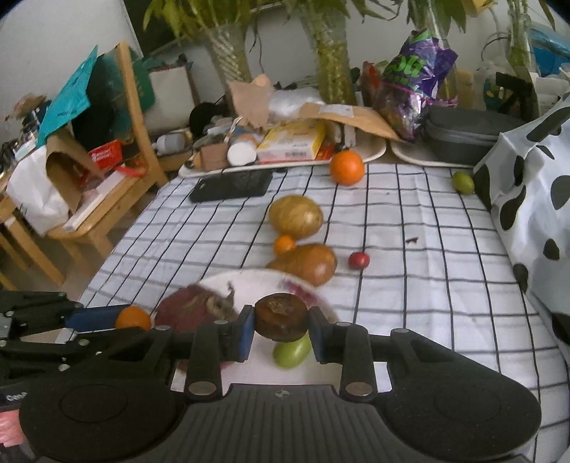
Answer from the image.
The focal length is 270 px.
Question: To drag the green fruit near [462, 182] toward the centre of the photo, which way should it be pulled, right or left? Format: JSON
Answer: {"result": "left"}

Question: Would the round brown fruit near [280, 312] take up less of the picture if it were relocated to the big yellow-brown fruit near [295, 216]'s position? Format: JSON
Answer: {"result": "yes"}

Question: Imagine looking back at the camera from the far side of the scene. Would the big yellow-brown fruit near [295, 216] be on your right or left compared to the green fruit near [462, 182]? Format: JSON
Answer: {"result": "right"}

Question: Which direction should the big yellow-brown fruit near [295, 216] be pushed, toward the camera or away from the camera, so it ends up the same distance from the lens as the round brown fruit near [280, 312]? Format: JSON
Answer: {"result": "toward the camera"}

